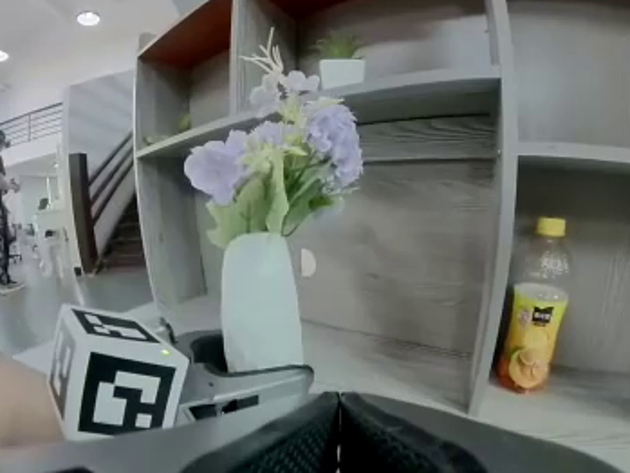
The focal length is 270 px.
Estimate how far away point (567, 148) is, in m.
0.17
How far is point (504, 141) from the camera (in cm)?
19.6
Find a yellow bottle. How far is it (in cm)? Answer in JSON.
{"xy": [538, 277], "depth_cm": 27.3}
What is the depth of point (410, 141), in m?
0.34
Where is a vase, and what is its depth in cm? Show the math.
Pixel: (259, 287)
Endpoints: (220, 305), (297, 296)
Size in pixels = sqrt((297 - 220)**2 + (305 - 296)**2) = 78 px
Physical size ~ 6.8 cm
Distance = focal length * physical size / size in pixels = 270 * 6.8 / 78 = 23.5 cm
